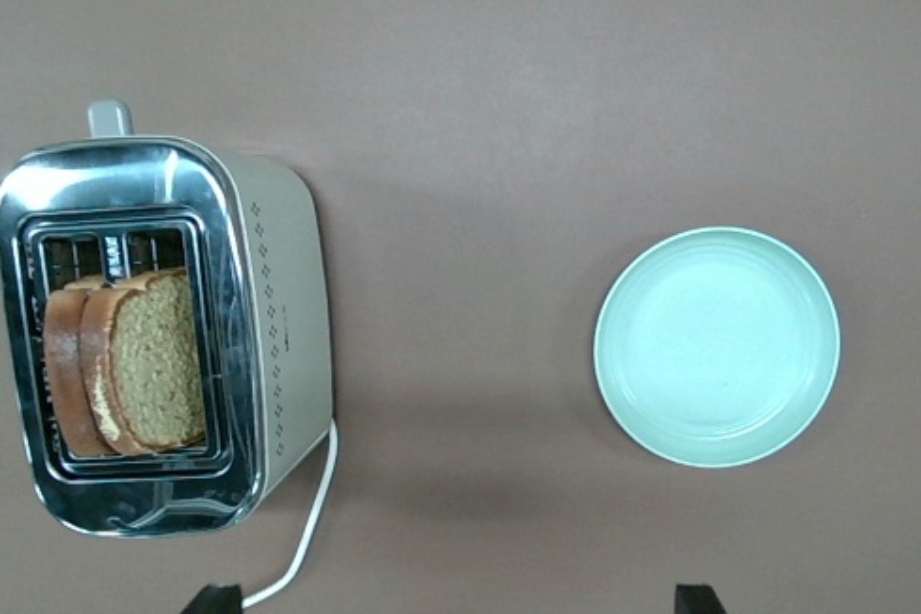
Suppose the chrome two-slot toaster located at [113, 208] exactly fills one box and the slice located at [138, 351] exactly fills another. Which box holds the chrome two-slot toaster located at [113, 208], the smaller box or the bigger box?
The bigger box

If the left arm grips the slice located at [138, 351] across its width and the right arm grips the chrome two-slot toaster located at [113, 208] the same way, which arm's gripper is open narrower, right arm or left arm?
Left arm

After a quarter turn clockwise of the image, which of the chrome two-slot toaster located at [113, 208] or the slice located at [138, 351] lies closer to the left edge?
The slice

